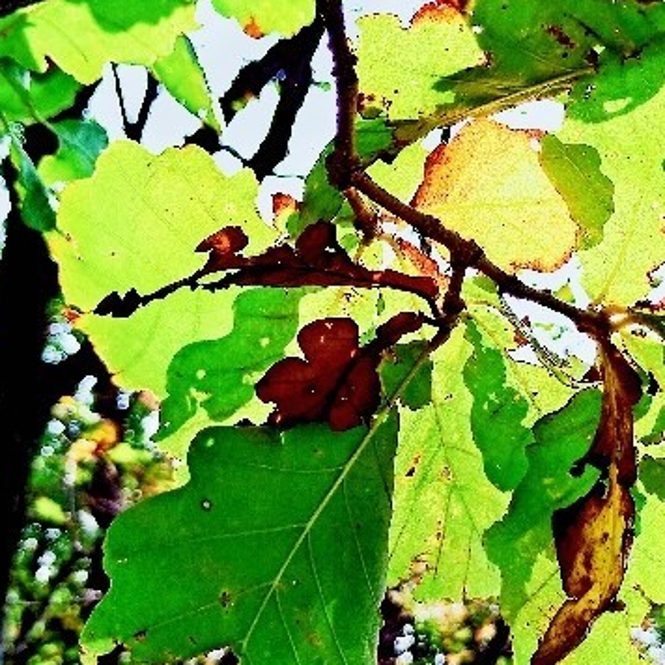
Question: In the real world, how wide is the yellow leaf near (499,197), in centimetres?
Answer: Something like 6 centimetres.

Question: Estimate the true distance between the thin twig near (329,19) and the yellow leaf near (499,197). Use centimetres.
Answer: Roughly 13 centimetres.

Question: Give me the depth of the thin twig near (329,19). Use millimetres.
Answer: Its depth is about 414 millimetres.

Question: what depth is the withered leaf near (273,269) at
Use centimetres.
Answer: Maybe 49 centimetres.

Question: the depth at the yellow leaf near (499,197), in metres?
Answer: Looks like 0.53 metres.

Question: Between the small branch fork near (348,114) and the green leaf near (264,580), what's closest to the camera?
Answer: The small branch fork is closer.

